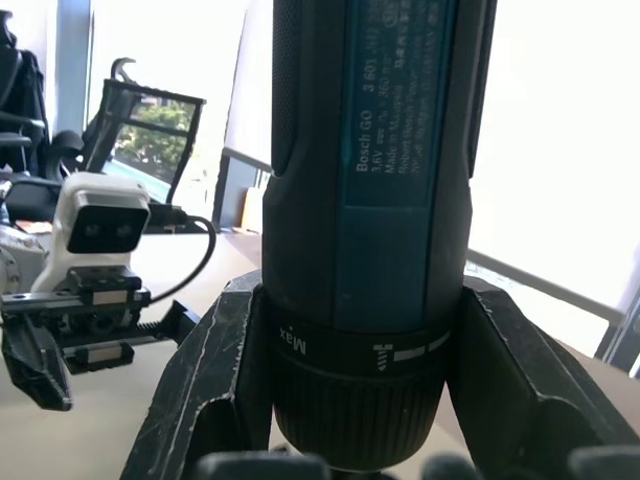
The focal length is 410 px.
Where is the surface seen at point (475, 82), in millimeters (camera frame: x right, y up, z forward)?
(24, 25, 63)

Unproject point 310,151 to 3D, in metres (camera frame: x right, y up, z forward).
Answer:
(-0.002, 0.014, 0.064)

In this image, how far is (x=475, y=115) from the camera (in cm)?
6.5

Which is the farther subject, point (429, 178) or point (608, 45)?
point (608, 45)

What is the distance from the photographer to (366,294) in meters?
0.067

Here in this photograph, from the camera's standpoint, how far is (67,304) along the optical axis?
0.243m

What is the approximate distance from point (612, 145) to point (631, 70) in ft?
0.452

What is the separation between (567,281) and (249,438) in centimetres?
96.1

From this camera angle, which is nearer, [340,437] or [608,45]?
[340,437]

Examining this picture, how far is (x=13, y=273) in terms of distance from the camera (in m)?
0.313

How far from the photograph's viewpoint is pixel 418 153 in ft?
0.204

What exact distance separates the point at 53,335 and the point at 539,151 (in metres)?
0.904

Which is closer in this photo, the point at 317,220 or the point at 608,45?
the point at 317,220

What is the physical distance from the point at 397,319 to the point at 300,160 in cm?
3.1

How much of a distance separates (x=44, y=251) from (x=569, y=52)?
93.5 cm

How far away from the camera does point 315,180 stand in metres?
0.064

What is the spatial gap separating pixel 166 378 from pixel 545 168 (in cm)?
95.1

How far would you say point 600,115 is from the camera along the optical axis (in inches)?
30.84

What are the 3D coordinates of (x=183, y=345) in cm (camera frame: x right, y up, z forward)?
(-2.2, -1.7, 6.6)

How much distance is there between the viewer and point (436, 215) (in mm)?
65

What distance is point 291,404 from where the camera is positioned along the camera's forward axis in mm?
81
